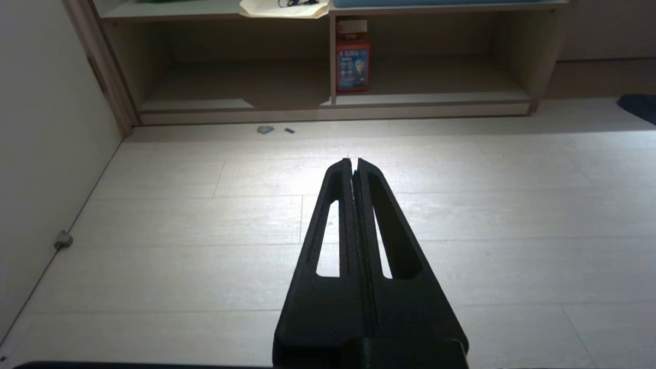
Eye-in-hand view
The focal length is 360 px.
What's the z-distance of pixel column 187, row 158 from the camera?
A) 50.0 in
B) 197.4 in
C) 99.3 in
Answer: A)
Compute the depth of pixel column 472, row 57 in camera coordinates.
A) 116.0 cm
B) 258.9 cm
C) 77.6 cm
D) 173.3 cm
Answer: D)
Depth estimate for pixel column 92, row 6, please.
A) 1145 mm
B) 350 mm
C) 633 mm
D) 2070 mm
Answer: A)
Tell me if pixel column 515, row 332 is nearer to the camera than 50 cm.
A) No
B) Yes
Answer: A)
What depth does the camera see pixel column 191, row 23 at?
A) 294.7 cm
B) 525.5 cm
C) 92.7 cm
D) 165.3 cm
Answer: D)
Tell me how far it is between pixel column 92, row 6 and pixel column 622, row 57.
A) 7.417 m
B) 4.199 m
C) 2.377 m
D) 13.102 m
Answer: C)
